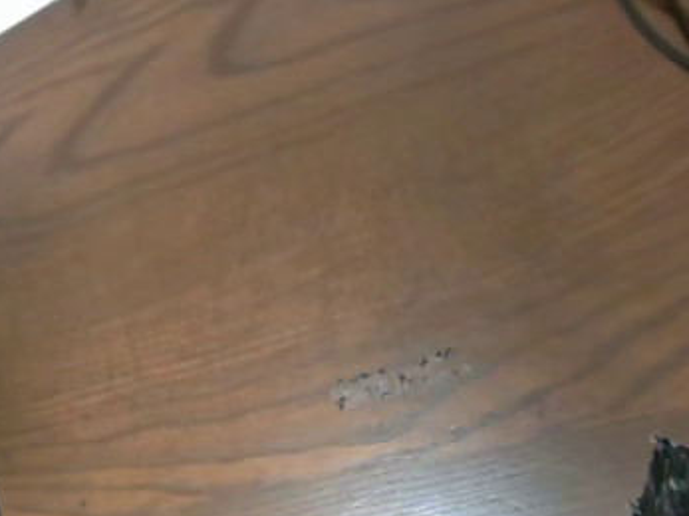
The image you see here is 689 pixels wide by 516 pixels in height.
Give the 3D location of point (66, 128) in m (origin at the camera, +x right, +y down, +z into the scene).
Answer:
(-0.191, -0.089, 0.434)

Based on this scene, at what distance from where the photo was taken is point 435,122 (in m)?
0.356

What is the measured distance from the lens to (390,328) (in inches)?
14.23

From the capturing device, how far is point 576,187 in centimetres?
33.3

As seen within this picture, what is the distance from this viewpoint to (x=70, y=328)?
0.431m

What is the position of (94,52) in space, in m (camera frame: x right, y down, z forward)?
(-0.168, -0.138, 0.427)

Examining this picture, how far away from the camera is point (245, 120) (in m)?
0.391

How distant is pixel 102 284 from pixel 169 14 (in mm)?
180

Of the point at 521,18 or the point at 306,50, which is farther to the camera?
the point at 306,50

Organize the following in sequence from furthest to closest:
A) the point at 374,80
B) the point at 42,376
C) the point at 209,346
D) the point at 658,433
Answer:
the point at 42,376 > the point at 209,346 > the point at 374,80 > the point at 658,433

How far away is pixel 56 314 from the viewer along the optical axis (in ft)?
1.427

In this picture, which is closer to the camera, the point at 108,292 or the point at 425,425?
the point at 425,425

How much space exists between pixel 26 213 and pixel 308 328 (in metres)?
0.227

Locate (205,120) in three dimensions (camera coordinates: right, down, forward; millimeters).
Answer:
(-87, -85, 400)

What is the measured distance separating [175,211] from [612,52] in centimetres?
26.0

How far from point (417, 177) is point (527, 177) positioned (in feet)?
0.186

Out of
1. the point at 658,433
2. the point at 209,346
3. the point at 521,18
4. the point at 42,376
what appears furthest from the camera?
the point at 42,376

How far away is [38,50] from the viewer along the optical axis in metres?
0.441

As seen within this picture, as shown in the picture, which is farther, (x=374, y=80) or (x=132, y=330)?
(x=132, y=330)

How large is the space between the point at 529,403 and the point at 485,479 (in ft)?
0.156

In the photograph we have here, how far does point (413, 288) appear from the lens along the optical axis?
0.358 m

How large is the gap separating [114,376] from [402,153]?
23.8 cm

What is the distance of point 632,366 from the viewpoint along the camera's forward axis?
323 mm
